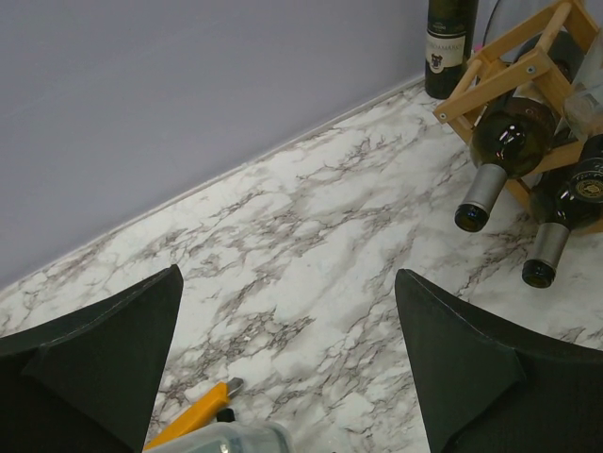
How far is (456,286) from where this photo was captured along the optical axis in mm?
468

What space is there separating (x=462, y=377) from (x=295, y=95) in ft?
2.08

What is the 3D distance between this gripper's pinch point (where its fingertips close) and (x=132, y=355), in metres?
0.06

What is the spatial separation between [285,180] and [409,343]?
1.735 feet

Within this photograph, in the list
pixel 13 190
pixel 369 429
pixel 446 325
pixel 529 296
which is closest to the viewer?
pixel 446 325

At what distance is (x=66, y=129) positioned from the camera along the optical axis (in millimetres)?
523

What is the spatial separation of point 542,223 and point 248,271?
38.1 centimetres

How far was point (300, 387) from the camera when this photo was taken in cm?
43.4

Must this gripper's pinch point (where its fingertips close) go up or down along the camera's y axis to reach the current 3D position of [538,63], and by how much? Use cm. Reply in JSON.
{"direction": "up", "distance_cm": 17.0}

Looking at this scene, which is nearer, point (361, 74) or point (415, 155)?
point (415, 155)

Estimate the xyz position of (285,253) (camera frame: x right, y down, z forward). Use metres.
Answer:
(-0.029, 0.033, 0.551)

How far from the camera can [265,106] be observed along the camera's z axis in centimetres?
64.4

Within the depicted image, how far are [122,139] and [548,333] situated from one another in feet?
2.08

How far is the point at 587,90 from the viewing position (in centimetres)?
30.0

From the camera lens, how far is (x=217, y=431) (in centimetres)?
22.7

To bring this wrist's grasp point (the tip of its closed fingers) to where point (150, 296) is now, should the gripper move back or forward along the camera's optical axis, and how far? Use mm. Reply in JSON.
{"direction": "back", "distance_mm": 31}

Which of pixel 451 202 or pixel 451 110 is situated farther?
pixel 451 202

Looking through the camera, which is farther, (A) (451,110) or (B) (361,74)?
(B) (361,74)

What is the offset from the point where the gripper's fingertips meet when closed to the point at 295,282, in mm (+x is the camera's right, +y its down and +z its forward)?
(-6, 53, 370)

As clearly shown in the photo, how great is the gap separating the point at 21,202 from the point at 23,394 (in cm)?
63.1

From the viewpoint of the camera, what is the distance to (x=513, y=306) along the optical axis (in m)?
0.44

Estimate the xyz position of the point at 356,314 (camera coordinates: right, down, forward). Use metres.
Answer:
(0.067, 0.107, 0.473)

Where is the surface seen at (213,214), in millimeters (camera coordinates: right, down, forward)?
(-155, -28, 627)

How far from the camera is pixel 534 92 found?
374 millimetres

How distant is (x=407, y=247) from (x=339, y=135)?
0.893ft

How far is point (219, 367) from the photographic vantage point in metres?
0.47

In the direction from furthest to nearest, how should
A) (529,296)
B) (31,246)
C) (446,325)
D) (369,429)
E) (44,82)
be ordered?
(31,246), (44,82), (529,296), (369,429), (446,325)
